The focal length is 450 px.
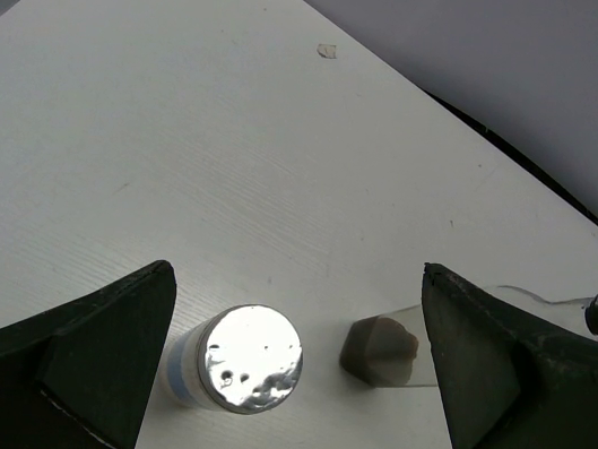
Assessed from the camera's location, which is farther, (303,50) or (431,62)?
(431,62)

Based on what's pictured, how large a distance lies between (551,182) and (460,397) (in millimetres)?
700

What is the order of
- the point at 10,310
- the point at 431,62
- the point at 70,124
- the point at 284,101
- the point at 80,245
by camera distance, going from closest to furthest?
1. the point at 10,310
2. the point at 80,245
3. the point at 70,124
4. the point at 284,101
5. the point at 431,62

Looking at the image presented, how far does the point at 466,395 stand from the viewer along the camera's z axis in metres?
0.105

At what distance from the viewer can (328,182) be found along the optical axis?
0.485 meters

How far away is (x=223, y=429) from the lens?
36.0 centimetres

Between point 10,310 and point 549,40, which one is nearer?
point 10,310

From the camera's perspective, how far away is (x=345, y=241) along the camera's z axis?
47.0 cm

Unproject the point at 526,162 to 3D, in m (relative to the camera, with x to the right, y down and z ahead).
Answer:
(0.358, -0.098, 0.684)

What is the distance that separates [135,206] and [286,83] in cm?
22.7

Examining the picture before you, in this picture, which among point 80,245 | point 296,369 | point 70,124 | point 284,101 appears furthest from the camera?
point 284,101

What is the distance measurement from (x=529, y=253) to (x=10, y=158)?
1.973 feet

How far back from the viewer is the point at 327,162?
49.4 cm

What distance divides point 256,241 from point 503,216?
362mm

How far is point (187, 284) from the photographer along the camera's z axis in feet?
1.264

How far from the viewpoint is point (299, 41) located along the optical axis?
535mm

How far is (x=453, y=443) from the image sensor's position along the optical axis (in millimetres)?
115

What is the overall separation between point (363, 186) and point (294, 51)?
0.182m

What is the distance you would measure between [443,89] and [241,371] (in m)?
0.536

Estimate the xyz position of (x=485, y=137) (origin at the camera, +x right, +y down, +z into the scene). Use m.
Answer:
(0.283, -0.132, 0.661)

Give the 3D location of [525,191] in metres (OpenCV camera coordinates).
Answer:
(0.330, -0.048, 0.633)

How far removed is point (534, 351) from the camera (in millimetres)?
74

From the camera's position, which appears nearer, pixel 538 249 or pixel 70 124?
pixel 70 124
